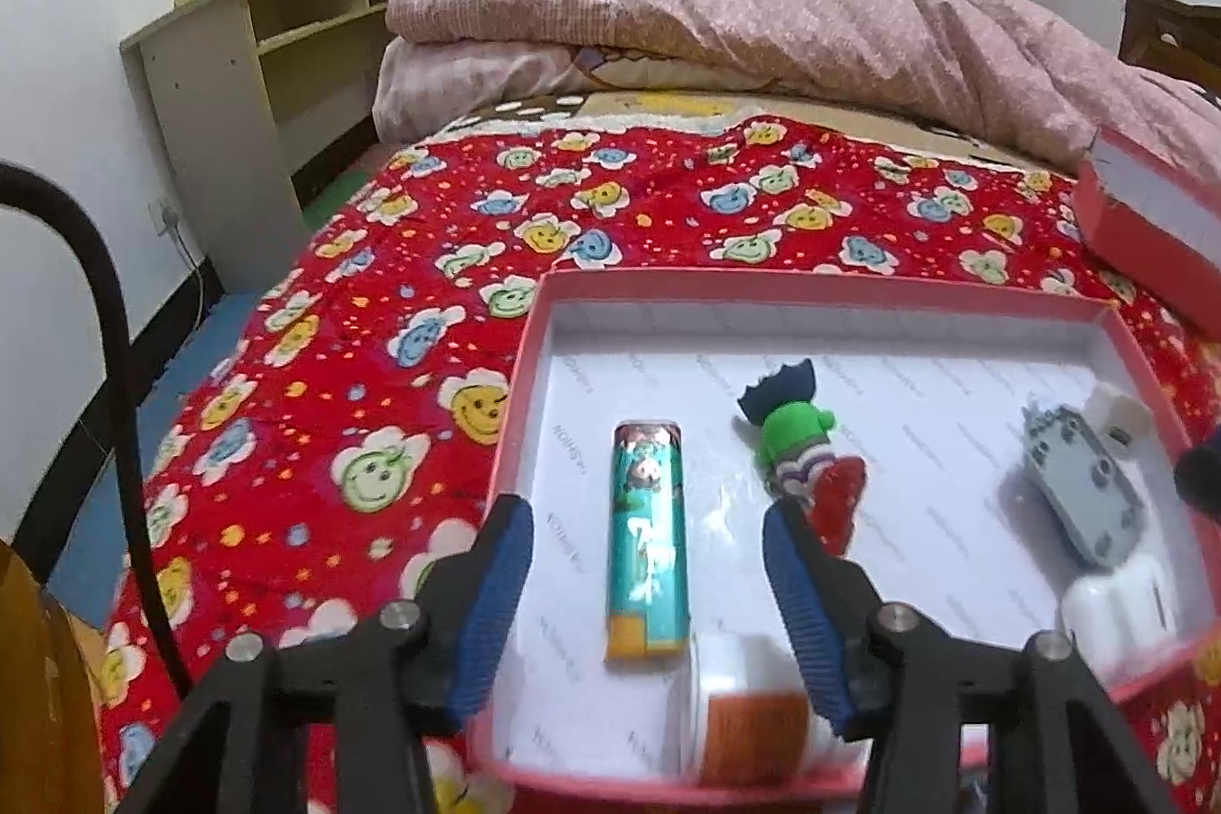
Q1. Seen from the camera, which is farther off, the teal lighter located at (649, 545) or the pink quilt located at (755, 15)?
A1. The pink quilt

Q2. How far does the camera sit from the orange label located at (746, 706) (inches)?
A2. 4 in

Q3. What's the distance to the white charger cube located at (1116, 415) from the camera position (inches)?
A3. 6 in

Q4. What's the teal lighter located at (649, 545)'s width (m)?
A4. 0.02 m

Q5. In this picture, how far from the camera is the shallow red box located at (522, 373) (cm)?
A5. 18 cm

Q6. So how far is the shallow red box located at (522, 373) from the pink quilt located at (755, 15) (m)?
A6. 0.57 m

